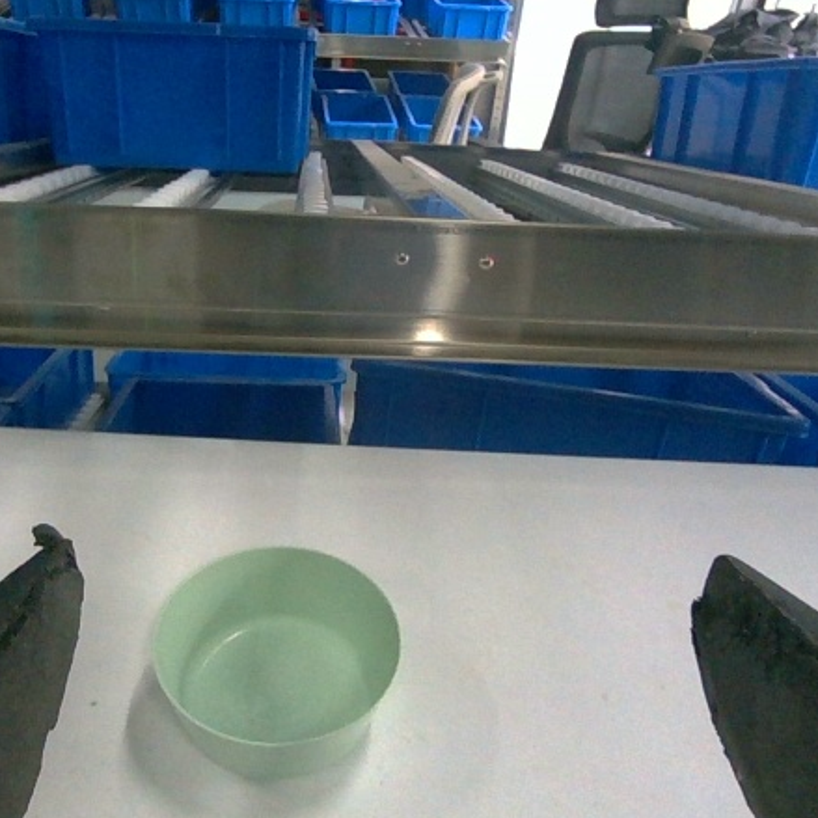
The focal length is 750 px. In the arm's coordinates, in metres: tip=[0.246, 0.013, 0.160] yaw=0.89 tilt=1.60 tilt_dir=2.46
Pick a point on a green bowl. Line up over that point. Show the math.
Green bowl: at (278, 641)
Going straight down, the gripper lands: below the picture
Offset right in the picture ≈ -0.031 m
Offset up in the picture ≈ 0.217 m
Picture right, in the arm's axes = (cos(yaw), sin(yaw)) = (cos(0.89), sin(0.89)) = (0.629, 0.777)
Picture up, in the arm's axes = (-sin(yaw), cos(yaw)) = (-0.777, 0.629)
Move = offset right · picture right + offset up · picture up = -0.031 · (0.629, 0.777) + 0.217 · (-0.777, 0.629) = (-0.188, 0.112) m
Goal = tip + move = (0.246, 0.013) + (-0.188, 0.112) = (0.058, 0.125) m
Distance to move = √((-0.188)² + 0.112²) = 0.219 m
Lined up before moving (within 0.02 m)? 0.219 ≥ 0.02, so no
